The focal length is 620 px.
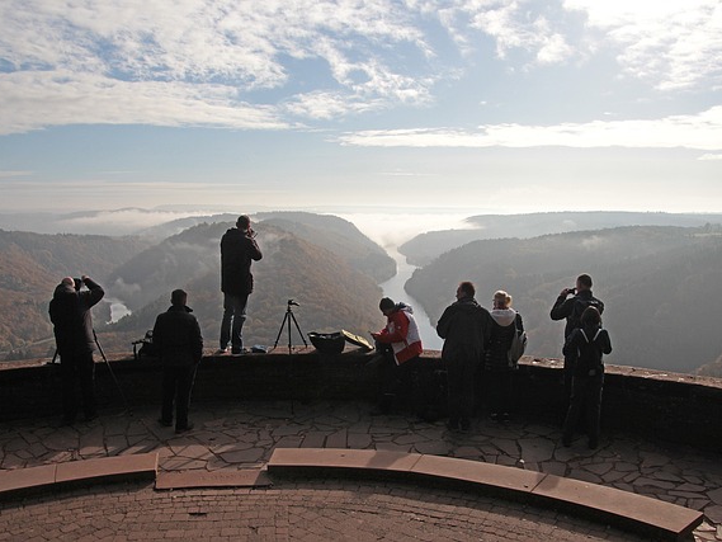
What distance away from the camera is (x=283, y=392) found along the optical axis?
8.45 meters

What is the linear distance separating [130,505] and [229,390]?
2916mm

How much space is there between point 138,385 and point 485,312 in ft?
15.0

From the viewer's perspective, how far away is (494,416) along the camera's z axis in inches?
295

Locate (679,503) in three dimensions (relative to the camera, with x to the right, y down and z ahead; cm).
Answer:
(287, 209, 551)

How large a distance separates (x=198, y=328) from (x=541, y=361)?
4257mm

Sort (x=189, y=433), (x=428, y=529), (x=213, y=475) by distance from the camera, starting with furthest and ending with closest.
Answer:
(x=189, y=433), (x=213, y=475), (x=428, y=529)

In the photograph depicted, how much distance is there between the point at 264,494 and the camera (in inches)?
226

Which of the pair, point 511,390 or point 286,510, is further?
point 511,390

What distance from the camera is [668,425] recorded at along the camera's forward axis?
6719mm

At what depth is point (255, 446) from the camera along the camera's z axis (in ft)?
22.8

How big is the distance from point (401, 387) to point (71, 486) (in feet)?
12.6

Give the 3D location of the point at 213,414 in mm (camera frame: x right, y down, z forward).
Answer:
(-1873, 1831, 7949)

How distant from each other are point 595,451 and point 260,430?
3799 mm

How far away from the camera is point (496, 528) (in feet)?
16.6

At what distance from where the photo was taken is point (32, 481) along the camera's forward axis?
5782 mm

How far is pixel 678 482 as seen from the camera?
586 centimetres

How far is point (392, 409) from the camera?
7.95 metres

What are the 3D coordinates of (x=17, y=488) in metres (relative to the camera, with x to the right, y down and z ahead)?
(-3.11, 1.96, 5.69)

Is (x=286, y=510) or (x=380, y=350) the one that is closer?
(x=286, y=510)

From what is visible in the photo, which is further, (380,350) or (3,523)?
(380,350)

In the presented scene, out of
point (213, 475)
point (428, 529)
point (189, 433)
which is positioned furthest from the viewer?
point (189, 433)

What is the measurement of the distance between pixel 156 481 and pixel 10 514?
1.20 m
